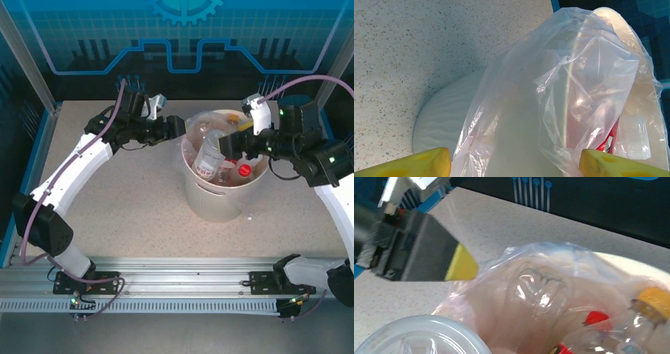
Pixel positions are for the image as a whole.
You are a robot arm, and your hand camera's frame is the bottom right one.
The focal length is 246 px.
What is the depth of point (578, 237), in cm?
62.6
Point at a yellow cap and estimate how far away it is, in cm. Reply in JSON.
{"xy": [654, 303], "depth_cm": 21.0}
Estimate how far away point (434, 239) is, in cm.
20.1
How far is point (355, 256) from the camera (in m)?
0.227
